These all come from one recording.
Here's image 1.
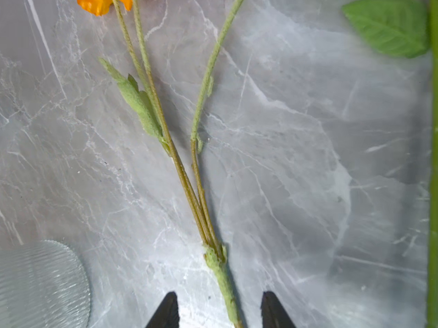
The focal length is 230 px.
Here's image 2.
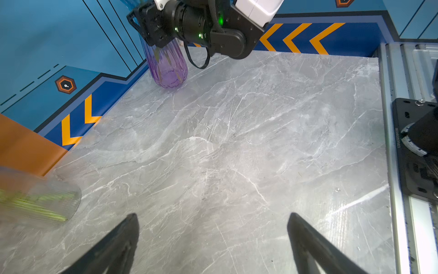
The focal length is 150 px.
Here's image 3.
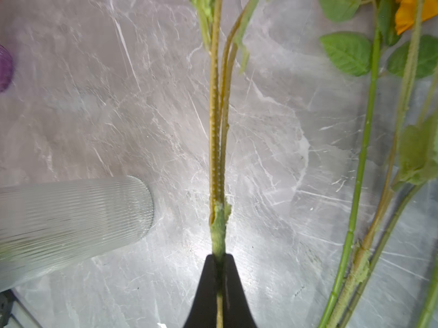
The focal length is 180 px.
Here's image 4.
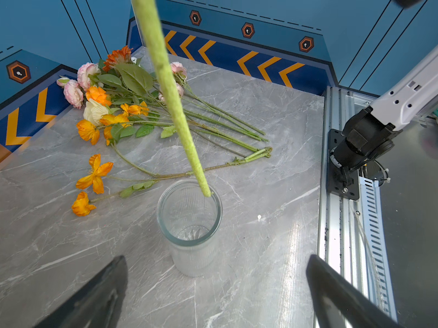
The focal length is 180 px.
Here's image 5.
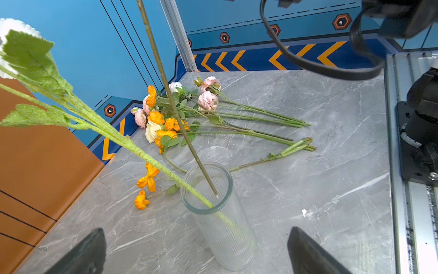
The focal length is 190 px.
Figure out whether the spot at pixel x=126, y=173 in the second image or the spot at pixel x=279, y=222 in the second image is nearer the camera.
spot at pixel x=279, y=222 in the second image
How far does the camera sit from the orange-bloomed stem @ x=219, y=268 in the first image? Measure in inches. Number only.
5.8
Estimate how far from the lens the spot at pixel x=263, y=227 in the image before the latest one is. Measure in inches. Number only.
15.2
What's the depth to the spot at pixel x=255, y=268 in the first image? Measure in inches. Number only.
5.9
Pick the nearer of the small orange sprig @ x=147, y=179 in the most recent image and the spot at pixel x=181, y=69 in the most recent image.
small orange sprig @ x=147, y=179 in the most recent image
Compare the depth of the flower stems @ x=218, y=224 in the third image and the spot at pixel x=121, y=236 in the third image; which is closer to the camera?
flower stems @ x=218, y=224 in the third image
